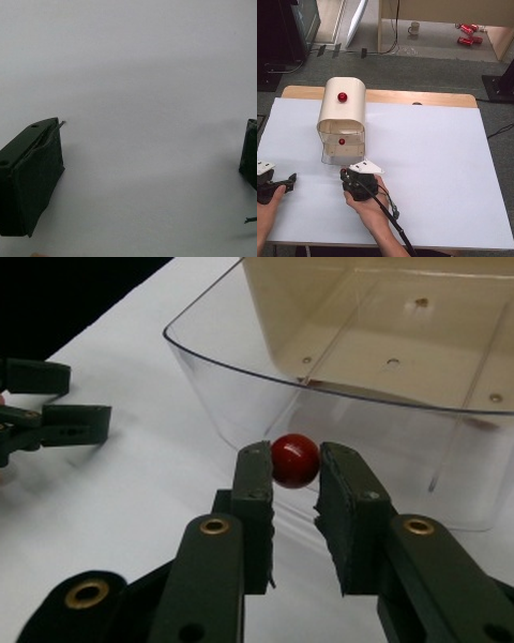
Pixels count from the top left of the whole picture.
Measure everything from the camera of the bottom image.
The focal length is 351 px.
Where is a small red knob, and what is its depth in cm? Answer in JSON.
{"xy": [295, 459], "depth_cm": 10.7}
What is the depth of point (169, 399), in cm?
23.7
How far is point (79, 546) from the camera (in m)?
0.18
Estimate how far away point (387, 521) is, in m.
0.07
